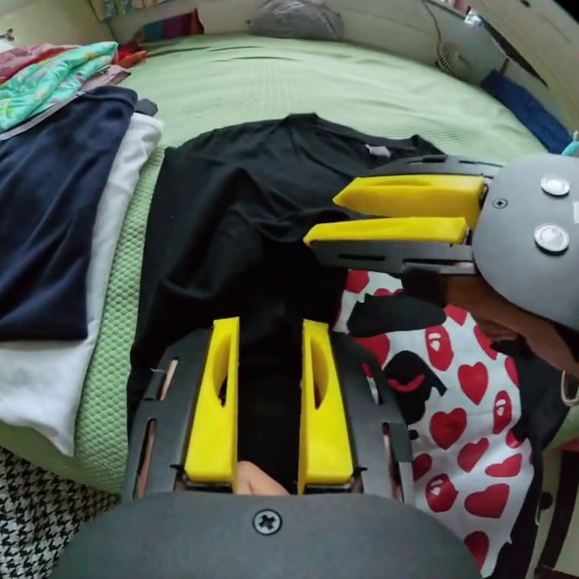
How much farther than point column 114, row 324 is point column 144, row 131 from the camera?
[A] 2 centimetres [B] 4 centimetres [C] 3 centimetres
[B]
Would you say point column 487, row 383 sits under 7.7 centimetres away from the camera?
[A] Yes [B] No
[B]
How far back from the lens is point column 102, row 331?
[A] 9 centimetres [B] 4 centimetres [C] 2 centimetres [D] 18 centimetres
[D]
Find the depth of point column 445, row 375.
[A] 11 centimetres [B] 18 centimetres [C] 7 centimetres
[B]
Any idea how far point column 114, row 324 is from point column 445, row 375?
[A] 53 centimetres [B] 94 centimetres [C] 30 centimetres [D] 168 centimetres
[C]
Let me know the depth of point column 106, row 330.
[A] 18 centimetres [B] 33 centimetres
[A]
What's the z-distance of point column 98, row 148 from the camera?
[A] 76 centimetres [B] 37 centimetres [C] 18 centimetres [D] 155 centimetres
[C]
